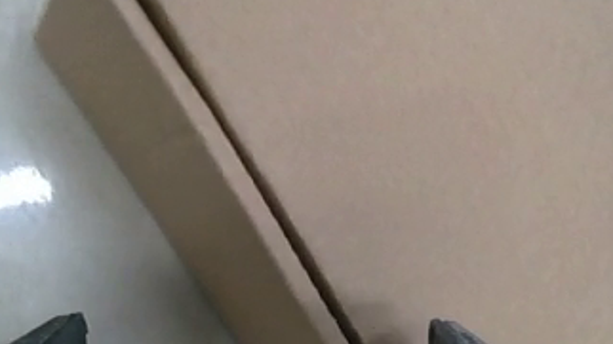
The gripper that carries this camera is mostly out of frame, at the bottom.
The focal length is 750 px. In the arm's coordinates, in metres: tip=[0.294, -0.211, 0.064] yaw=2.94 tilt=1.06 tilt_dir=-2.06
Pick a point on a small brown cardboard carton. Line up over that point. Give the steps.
Small brown cardboard carton: pixel (514, 59)
Spot straight below the gripper: (166, 333)
Offset right in the picture ~ 0.068 m
Offset up in the picture ~ 0.068 m
Picture right, in the arm's axes = (cos(yaw), sin(yaw)) = (cos(2.94), sin(2.94)) = (-0.980, 0.200)
Picture up, in the arm's axes = (-sin(yaw), cos(yaw)) = (-0.200, -0.980)
Move = offset right * picture right + offset up * picture up = 0.068 * (-0.980, 0.200) + 0.068 * (-0.200, -0.980) = (-0.080, -0.053) m
Target = tip + move = (0.294, -0.211) + (-0.080, -0.053) = (0.214, -0.264) m
Length of the move = sqrt((-0.080)**2 + (-0.053)**2) = 0.096 m
Lined up before the move (within 0.02 m)? 0.096 >= 0.02, so no
